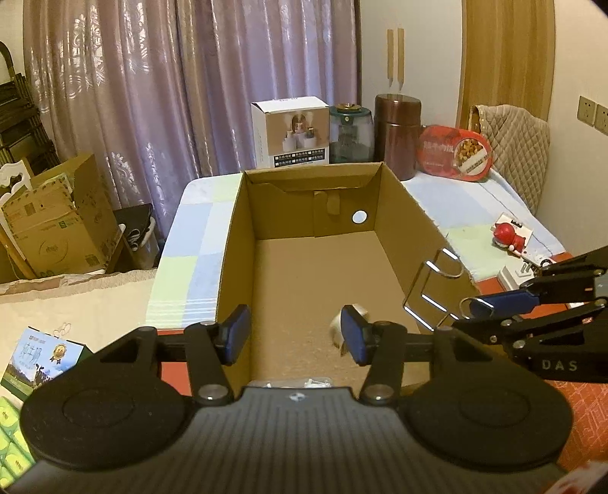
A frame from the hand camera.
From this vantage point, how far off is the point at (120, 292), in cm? 75.0 cm
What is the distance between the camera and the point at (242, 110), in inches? 52.6 in
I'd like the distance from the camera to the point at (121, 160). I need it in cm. 134.9 cm
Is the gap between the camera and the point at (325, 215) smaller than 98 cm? yep
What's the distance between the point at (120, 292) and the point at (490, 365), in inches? 36.3 in
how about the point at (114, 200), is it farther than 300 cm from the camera nope
